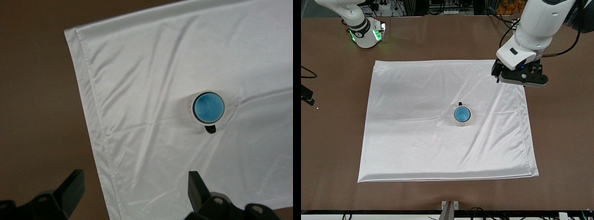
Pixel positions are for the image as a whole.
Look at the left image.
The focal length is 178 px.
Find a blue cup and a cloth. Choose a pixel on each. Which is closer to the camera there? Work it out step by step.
Blue cup: pixel (208, 106), depth ≈ 49.4 cm
Cloth: pixel (151, 69), depth ≈ 55.3 cm
Depths: 49.4 < 55.3
Closer: blue cup
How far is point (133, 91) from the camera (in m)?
0.561
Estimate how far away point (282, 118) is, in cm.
55.1
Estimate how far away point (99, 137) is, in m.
0.579
